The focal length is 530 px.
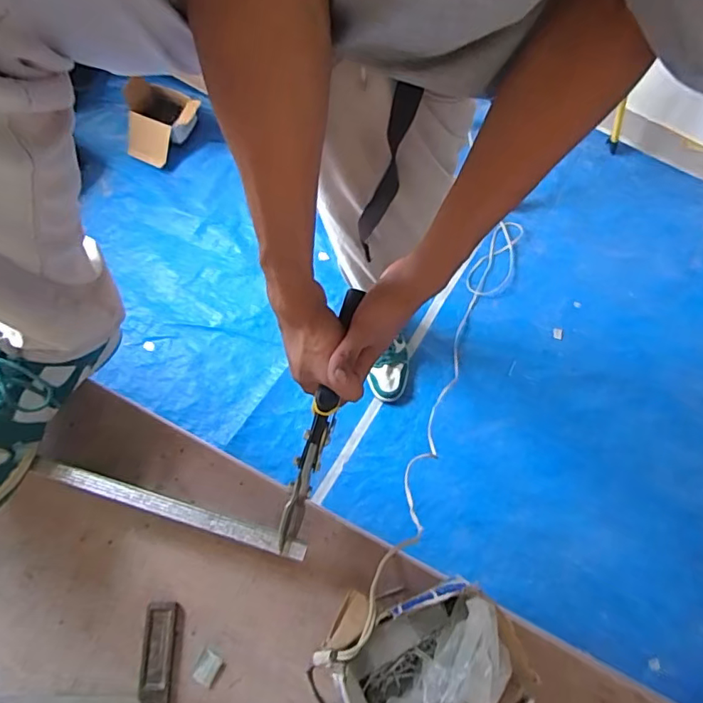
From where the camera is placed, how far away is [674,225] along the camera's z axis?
1434 millimetres

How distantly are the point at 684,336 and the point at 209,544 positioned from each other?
133.0 centimetres

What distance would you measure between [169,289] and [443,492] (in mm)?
871

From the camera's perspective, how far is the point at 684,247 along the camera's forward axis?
55.30 inches

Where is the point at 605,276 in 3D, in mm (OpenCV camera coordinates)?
(687, -204, 1411)

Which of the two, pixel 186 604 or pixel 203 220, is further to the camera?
pixel 203 220

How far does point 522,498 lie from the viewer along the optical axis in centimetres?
121.3

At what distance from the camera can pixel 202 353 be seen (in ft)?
4.442

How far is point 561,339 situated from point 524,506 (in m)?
0.425

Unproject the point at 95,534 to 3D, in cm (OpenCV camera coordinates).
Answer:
(-25.7, 18.4, 54.0)

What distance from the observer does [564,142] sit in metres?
0.371

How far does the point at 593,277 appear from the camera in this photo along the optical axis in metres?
1.422

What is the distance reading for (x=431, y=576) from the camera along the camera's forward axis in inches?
20.26

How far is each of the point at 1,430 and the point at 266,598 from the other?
28.6 centimetres

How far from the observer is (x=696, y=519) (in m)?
1.192

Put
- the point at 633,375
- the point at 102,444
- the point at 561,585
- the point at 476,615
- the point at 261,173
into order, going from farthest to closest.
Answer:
the point at 633,375 → the point at 561,585 → the point at 102,444 → the point at 476,615 → the point at 261,173

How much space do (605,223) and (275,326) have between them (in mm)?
976

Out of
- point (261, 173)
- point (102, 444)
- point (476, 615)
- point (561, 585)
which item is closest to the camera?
point (261, 173)

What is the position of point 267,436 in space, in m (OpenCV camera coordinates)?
(-0.201, 0.204, 1.282)

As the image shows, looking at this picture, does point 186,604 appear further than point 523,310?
No

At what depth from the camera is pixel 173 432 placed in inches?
22.45

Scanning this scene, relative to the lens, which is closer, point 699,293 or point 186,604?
point 186,604

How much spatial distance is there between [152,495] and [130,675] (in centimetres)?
16.3
